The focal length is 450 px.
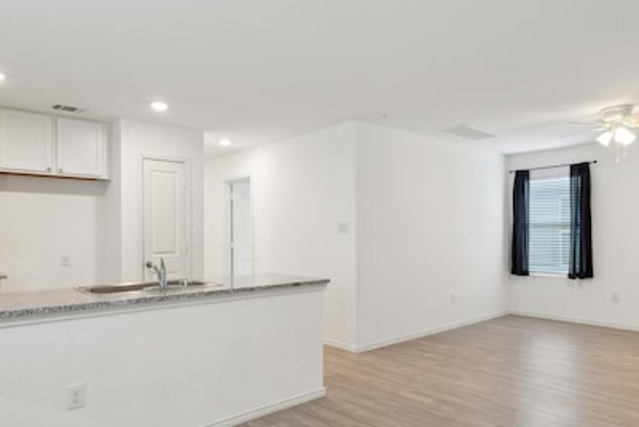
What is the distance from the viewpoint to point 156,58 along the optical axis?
130 inches

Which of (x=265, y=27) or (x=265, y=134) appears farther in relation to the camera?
(x=265, y=134)

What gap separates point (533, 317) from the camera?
22.3ft

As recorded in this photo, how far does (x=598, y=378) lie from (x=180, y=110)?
4686 mm

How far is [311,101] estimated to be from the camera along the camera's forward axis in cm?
430

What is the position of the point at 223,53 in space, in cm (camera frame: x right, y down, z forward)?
(-64, -107, 321)

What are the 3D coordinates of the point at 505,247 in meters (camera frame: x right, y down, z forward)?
(3.04, 0.57, 7.21)

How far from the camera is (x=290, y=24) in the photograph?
277 centimetres

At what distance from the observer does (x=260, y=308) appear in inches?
127

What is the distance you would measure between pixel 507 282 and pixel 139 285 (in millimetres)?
5918

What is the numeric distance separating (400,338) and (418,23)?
3722mm

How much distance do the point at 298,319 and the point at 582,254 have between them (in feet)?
15.7

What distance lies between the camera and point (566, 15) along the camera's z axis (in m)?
2.61

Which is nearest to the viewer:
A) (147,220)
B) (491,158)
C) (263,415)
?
(263,415)

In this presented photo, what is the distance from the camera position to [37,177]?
4.90 metres

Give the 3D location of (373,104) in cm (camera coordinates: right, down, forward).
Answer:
(52, -102, 439)

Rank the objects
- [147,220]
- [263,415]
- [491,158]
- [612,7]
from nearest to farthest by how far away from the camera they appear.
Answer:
1. [612,7]
2. [263,415]
3. [147,220]
4. [491,158]

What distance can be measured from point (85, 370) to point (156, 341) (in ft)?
1.33

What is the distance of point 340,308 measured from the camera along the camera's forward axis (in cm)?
509

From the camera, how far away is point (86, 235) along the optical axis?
518cm

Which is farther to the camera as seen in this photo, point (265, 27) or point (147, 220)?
point (147, 220)

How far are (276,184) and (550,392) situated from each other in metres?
4.03

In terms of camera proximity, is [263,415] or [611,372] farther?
[611,372]
